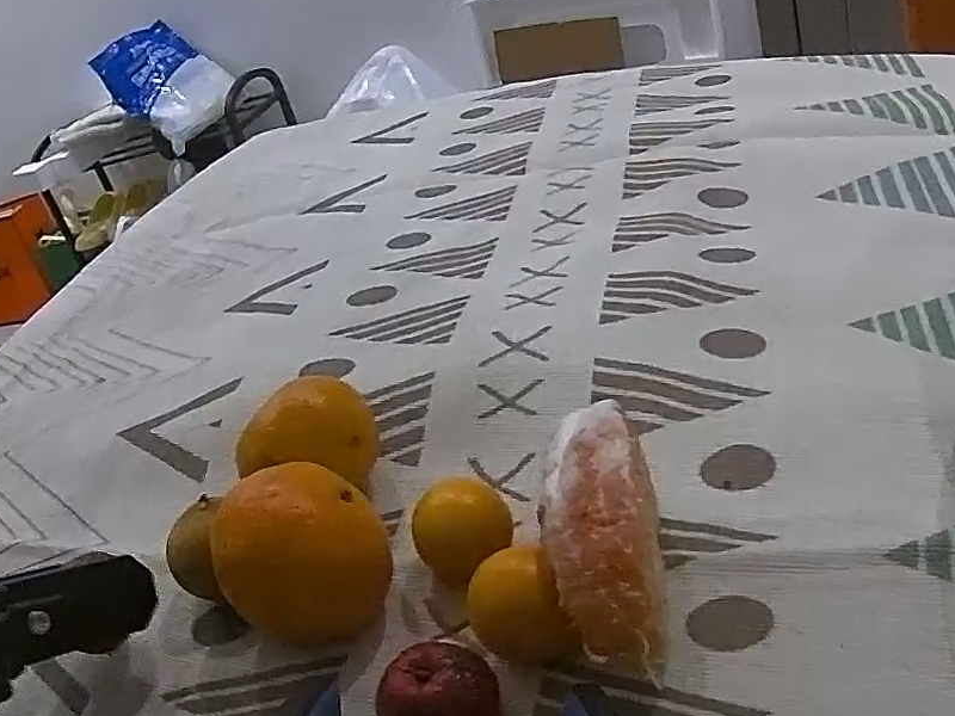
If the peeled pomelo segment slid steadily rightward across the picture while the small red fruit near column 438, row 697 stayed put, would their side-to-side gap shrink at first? no
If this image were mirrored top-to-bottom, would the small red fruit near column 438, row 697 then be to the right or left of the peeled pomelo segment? left
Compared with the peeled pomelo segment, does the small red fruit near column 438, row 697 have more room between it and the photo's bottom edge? no
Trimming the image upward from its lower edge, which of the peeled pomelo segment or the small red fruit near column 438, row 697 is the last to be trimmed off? the peeled pomelo segment
